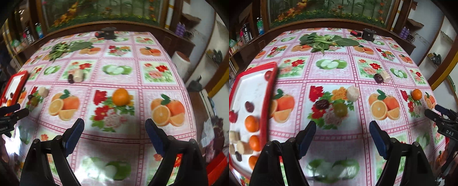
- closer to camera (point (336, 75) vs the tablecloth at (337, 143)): the tablecloth at (337, 143)
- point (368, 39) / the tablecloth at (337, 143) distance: 0.472 m
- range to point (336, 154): 0.123 m
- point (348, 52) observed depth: 0.272 m
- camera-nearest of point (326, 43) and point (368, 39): point (326, 43)
